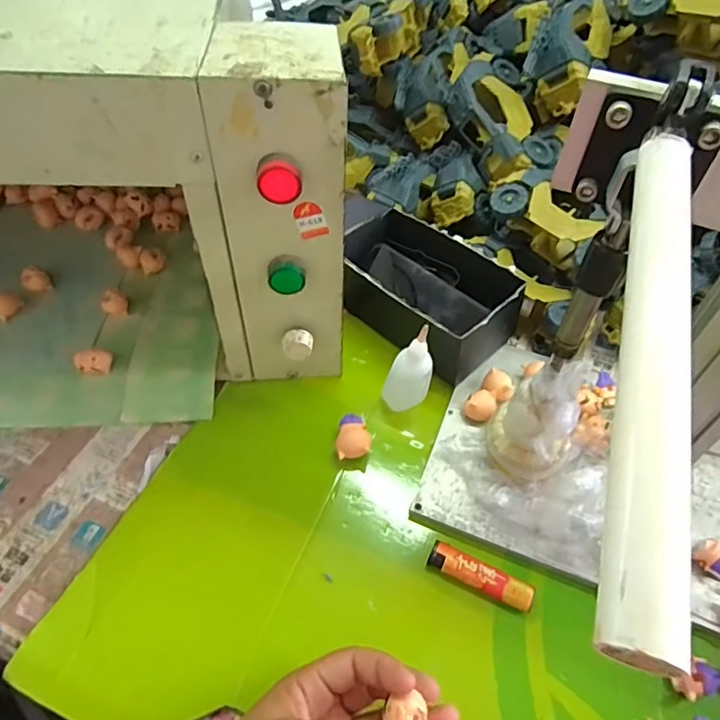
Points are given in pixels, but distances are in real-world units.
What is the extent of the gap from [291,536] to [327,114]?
305 mm

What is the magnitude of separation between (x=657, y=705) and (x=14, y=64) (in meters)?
0.552

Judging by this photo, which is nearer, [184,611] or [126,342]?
[184,611]

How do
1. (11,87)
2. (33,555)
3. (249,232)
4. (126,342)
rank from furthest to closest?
(126,342), (33,555), (249,232), (11,87)

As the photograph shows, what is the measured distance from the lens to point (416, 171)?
0.591 metres

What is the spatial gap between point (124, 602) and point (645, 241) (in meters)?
0.394

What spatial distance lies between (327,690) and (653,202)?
31.3 centimetres

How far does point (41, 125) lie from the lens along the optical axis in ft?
0.986

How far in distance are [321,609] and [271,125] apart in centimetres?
32.8

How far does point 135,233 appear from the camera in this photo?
1.966ft

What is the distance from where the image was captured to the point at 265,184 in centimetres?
32.2

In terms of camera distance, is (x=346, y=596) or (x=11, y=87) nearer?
(x=11, y=87)

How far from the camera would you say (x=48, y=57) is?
0.290 m

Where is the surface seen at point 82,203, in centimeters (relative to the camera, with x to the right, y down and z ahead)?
(-32.3, -18.4, 62.1)

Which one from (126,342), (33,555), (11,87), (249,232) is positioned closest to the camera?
(11,87)

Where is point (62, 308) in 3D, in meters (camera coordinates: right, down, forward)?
(-0.301, -0.053, 0.543)

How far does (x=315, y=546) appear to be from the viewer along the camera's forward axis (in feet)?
1.352

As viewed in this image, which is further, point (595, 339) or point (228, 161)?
point (595, 339)

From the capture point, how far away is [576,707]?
352mm

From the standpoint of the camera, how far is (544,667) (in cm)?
36.7

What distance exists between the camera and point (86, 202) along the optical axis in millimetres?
622

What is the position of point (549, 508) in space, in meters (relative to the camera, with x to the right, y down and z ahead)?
(0.153, 0.119, 0.424)

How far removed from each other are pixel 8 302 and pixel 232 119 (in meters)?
0.365
